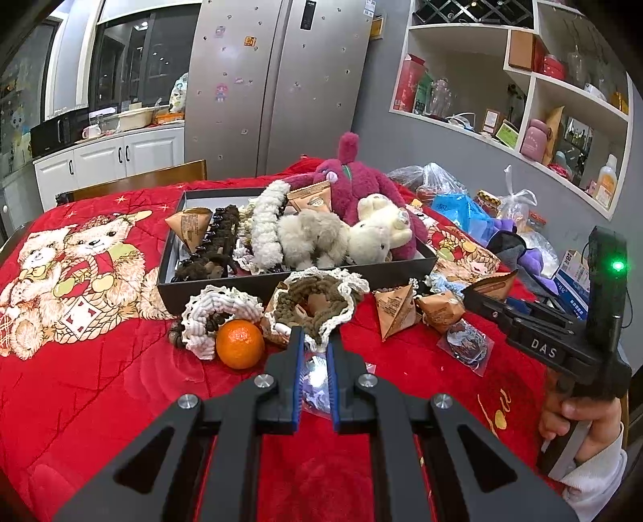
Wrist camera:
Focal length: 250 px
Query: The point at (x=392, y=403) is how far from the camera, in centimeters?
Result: 6.6 centimeters
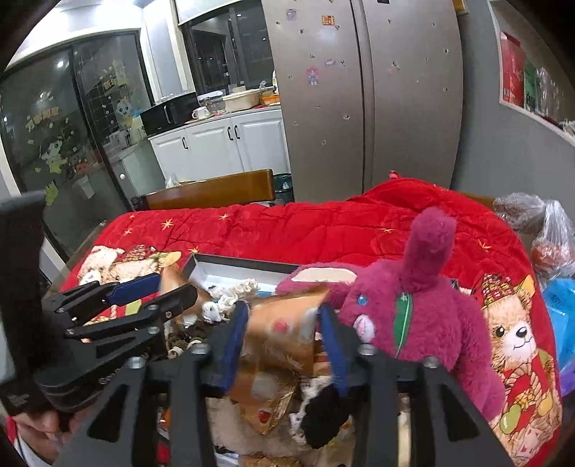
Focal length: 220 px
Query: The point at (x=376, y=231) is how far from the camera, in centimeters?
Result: 29.8 centimeters
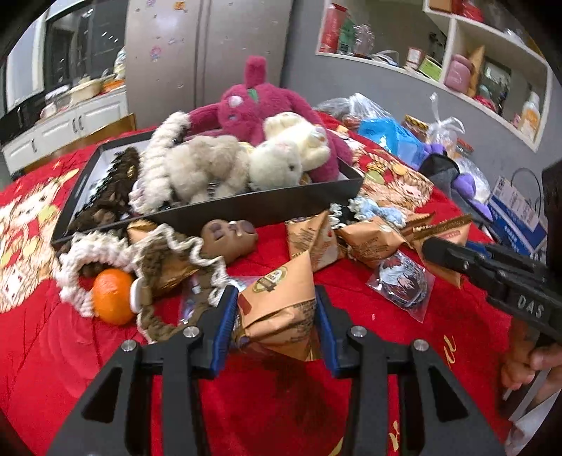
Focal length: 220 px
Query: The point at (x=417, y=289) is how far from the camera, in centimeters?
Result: 16.0 centimeters
